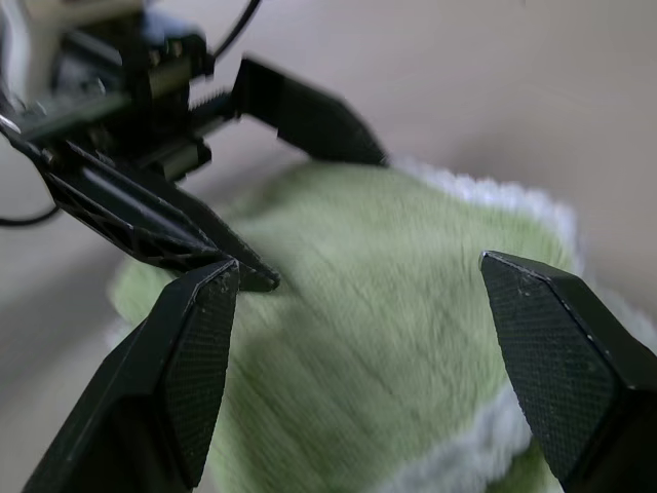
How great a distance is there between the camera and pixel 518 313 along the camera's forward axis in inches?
3.29

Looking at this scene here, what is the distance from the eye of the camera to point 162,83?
5.36 inches

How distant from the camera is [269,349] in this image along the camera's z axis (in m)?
0.111

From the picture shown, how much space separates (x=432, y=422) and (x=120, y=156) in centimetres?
12.2

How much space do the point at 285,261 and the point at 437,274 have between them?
48 mm

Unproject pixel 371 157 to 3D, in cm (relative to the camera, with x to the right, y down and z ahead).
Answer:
(2.0, -3.7, 16.8)

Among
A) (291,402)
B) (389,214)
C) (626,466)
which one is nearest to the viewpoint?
(626,466)

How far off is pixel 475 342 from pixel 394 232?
0.044 m

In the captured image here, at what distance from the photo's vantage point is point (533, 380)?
7.8cm

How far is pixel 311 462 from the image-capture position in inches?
3.59

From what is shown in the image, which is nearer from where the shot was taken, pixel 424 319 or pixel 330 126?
pixel 424 319

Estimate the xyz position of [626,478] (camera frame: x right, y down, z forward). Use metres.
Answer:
(0.046, 0.035, 0.061)

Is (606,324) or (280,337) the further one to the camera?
(280,337)

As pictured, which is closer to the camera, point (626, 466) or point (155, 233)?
point (626, 466)

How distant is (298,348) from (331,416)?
0.022 meters

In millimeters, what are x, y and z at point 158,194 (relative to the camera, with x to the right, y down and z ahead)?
(-45, -14, 111)

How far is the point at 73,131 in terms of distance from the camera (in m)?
0.118

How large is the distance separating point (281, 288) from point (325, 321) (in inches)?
0.77

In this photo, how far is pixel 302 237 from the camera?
5.58 inches

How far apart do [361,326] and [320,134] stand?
3.73 inches

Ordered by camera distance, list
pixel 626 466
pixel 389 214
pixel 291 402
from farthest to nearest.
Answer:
1. pixel 389 214
2. pixel 291 402
3. pixel 626 466

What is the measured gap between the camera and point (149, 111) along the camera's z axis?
0.138 metres

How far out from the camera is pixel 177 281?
80 mm
